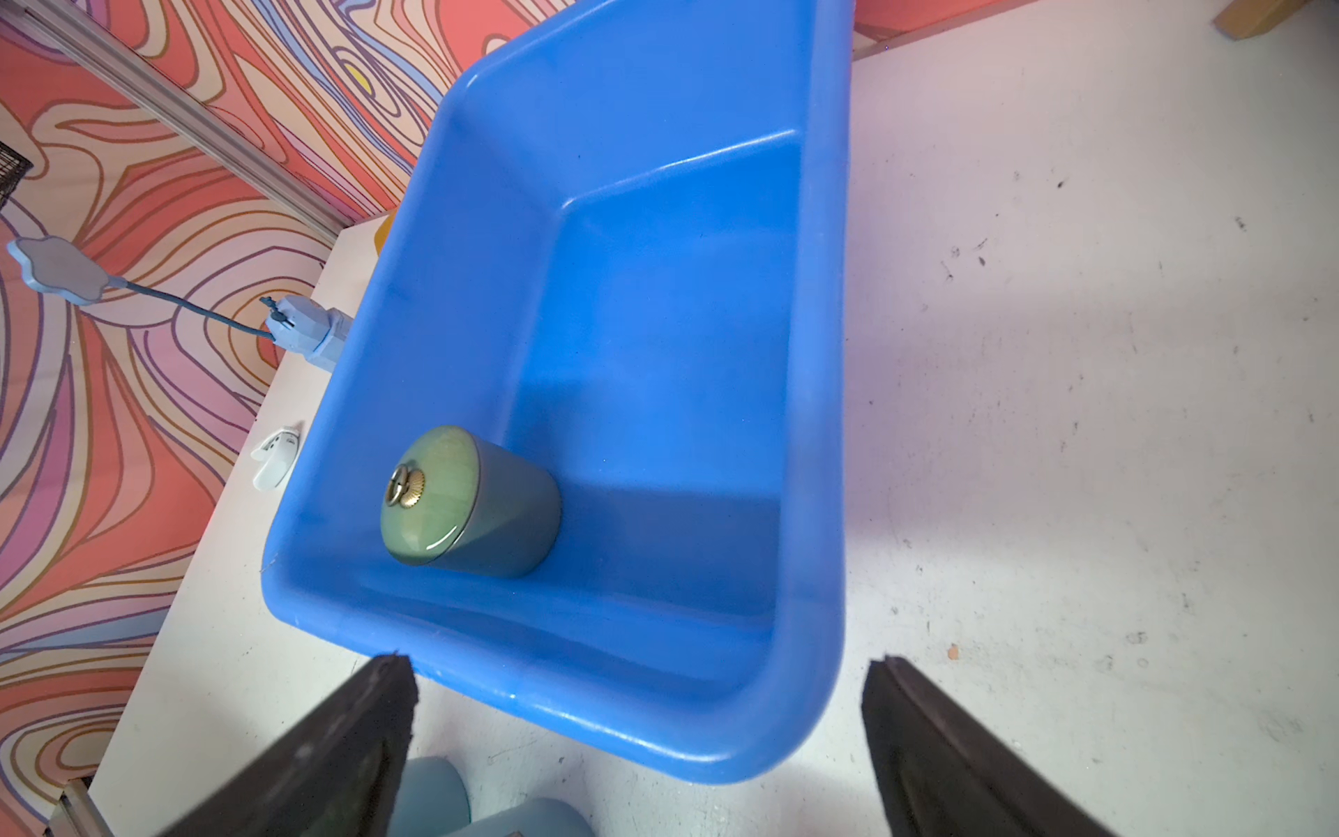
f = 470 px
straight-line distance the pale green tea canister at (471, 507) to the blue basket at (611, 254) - 0.245 m
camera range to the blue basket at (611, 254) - 0.415 m
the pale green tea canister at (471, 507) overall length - 0.108 m
